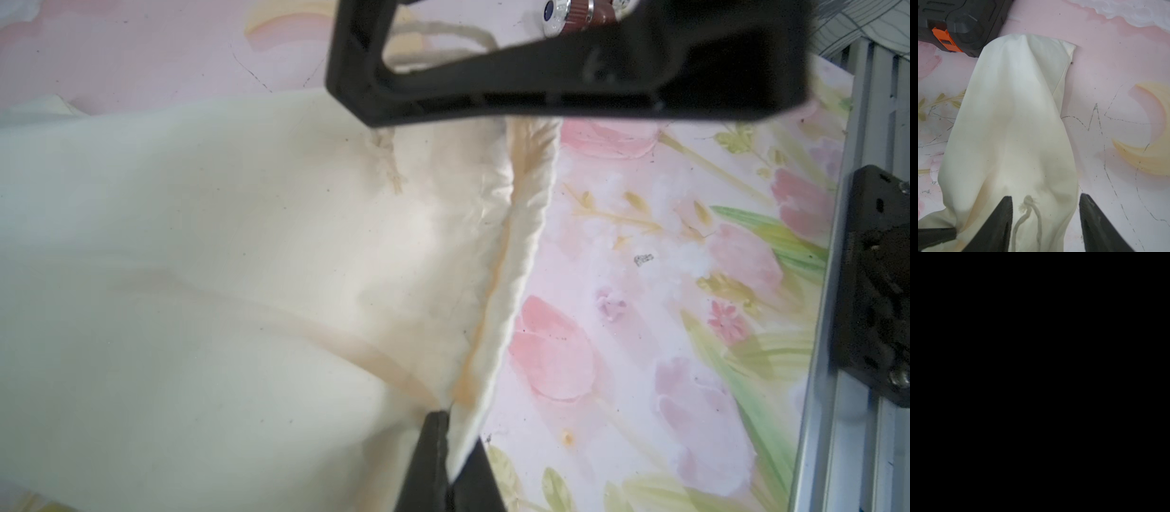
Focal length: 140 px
- From the camera's point of view, which is nearer: the spot at pixel (1136,239) or the spot at pixel (1133,107)?
= spot at pixel (1136,239)
- What is the true 3D distance from the spot at pixel (1111,31) to the spot at pixel (1001,23), in centimetres? Just the number.
= 24.1
- The spot at pixel (1022,49) further away than the spot at pixel (1001,23)? True or false?
= false
- Does the camera see the spot at pixel (1115,141) from a shorter distance than the spot at pixel (1111,31)? True or false?
= true
- Estimate how far from the lens the spot at pixel (1148,43) is. Use centimetres. Just the number.
= 27.7
- I'd like to know the distance between the spot at pixel (1148,43) and the spot at pixel (1115,141). Use centimetres. Just the number.
= 20.1
- Could you work out the distance between the spot at pixel (1136,239) and the spot at pixel (1133,107), in centimetres? Just the number.
= 19.1
